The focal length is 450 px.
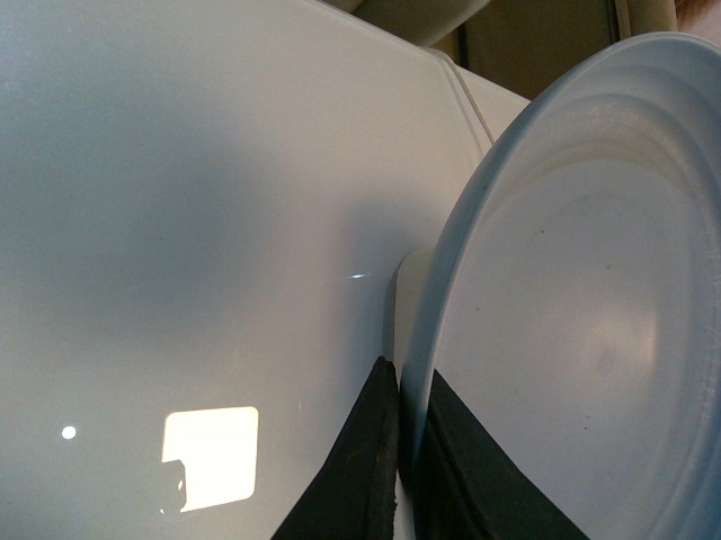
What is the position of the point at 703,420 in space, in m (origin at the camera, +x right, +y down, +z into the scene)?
(0.141, 0.059, 0.183)

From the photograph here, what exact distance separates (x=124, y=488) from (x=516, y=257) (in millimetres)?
319

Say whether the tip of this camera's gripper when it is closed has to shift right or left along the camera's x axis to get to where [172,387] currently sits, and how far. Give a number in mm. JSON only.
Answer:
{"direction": "left", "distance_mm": 151}

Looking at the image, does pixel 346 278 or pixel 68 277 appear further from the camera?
pixel 346 278

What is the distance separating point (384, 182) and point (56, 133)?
297 millimetres

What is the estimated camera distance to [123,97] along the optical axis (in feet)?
1.149

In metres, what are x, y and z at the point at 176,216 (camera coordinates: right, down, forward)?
(-0.148, -0.048, 0.361)

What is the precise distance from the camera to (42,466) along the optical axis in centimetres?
28.7

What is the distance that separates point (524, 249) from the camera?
128 millimetres

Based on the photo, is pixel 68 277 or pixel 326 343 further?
pixel 326 343

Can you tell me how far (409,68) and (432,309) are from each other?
523mm

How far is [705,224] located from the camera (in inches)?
6.78

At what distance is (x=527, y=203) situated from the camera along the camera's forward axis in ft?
0.417

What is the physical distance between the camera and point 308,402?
403 millimetres

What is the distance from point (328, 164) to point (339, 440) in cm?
40.4

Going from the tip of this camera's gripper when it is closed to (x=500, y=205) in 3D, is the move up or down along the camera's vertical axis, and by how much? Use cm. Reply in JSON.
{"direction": "up", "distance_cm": 4.1}

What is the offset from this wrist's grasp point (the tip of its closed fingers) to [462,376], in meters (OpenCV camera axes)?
(0.018, 0.005, 0.016)

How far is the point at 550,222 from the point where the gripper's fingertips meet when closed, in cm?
6.8

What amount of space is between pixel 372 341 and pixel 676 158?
1.076 ft

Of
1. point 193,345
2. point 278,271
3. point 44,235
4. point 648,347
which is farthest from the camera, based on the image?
point 278,271

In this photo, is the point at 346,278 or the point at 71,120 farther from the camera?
the point at 346,278

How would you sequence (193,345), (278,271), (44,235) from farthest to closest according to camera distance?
(278,271) → (193,345) → (44,235)

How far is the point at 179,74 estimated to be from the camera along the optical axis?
0.379 m

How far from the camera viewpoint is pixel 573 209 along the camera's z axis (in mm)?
138

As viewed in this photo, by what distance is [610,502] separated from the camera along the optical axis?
6.28 inches

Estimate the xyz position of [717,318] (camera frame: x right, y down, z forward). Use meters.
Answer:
(0.147, 0.017, 0.183)

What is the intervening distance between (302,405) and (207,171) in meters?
0.219
